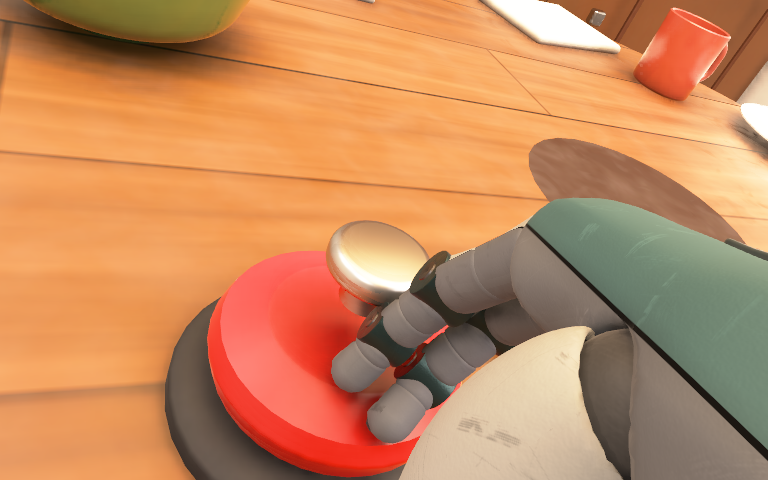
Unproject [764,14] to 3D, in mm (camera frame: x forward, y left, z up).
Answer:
(1806, -1111, 658)

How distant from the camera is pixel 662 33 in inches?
30.22

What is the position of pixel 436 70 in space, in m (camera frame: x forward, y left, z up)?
(0.576, -0.049, 0.158)

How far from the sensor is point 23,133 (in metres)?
0.30

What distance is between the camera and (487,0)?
826 mm

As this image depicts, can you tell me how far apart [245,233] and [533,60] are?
1.692 feet

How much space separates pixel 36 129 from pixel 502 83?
1.416ft

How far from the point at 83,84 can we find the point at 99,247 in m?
0.14

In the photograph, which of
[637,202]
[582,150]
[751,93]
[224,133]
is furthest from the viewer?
[751,93]

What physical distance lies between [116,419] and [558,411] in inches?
6.90

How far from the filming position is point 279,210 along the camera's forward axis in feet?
1.08

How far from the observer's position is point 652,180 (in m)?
0.55

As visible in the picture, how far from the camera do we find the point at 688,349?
70mm

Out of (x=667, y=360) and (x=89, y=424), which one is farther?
(x=89, y=424)

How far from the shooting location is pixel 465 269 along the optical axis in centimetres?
15.6

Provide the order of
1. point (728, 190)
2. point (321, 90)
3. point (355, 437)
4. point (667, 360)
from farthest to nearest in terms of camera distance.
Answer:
1. point (728, 190)
2. point (321, 90)
3. point (355, 437)
4. point (667, 360)

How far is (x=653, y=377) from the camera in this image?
0.07m

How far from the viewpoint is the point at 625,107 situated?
69.6 centimetres

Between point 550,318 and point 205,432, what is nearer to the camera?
point 550,318

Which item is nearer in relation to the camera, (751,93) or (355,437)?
(355,437)

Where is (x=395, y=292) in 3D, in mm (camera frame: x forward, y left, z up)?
(188, -4, -16)

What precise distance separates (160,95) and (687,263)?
35.3 cm

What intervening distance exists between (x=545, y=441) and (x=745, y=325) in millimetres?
28
